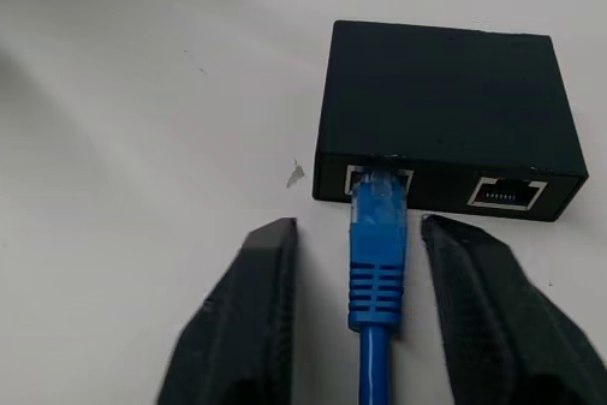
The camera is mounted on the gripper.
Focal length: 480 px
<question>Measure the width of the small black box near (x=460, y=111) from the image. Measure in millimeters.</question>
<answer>Best guess: 55mm.</answer>
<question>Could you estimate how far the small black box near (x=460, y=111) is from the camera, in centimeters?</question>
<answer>Approximately 10.5cm.</answer>
